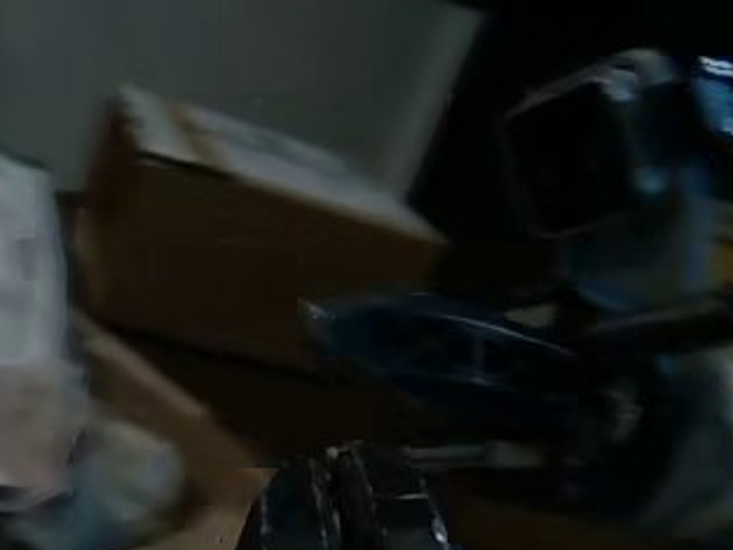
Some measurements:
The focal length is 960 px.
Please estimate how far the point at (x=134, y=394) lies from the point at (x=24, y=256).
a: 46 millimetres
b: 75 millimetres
b
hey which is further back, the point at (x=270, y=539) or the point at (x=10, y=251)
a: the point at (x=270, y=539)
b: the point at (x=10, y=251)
b
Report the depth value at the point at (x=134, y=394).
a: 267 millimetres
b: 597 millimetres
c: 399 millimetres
c
